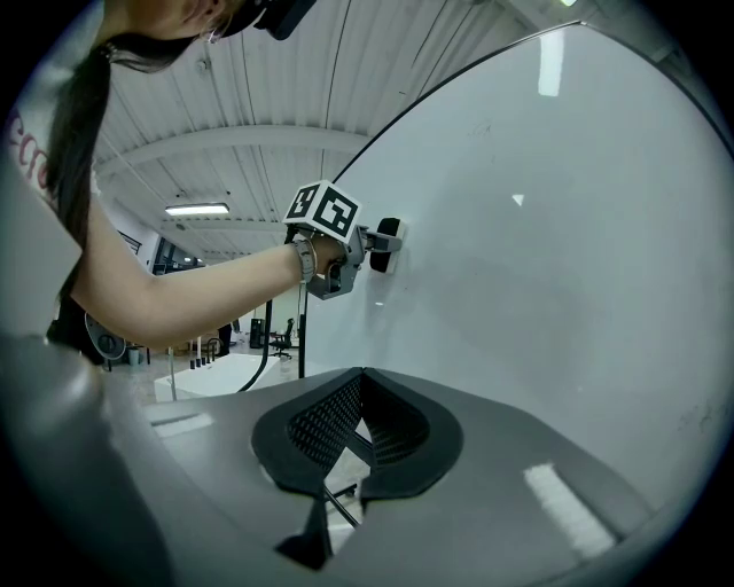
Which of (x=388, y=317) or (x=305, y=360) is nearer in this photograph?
(x=388, y=317)

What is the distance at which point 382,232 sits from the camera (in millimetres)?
334

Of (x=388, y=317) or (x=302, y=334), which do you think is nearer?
(x=388, y=317)

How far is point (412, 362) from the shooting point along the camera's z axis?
27.9 cm

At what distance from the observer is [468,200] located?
0.232 m

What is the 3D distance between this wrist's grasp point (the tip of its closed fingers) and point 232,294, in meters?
0.175

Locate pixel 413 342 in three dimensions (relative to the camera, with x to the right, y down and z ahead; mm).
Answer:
(79, 91, 284)

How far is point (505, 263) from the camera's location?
0.615ft

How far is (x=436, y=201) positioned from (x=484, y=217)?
0.320 feet

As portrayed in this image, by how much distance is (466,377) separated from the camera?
0.206 meters

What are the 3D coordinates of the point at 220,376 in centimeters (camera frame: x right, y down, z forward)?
(-122.7, 73.2, 109.5)

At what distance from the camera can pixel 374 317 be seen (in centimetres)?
36.7

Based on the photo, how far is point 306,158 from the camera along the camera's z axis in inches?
62.48

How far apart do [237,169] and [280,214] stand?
3.540 feet

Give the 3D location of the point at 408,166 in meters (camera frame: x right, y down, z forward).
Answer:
(0.093, -0.276, 0.336)

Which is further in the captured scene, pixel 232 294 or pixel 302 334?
pixel 302 334

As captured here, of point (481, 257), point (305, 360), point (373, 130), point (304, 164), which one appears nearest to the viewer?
point (481, 257)

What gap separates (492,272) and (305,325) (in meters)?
0.648

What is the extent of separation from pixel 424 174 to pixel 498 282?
0.829 ft

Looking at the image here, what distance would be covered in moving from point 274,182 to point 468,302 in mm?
2565

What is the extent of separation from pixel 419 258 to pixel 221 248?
4.914 metres

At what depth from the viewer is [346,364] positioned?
420 millimetres

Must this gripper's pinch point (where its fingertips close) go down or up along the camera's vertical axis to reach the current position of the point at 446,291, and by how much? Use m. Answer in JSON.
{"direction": "up", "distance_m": 0.049}

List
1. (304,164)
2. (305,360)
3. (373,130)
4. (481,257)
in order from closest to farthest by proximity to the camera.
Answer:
(481,257) → (305,360) → (373,130) → (304,164)

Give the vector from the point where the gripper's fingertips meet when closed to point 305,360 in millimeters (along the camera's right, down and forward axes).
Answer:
(-235, 226, 518)

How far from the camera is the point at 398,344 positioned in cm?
30.7

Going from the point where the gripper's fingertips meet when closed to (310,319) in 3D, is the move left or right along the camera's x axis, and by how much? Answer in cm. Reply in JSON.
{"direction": "left", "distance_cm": 21.1}
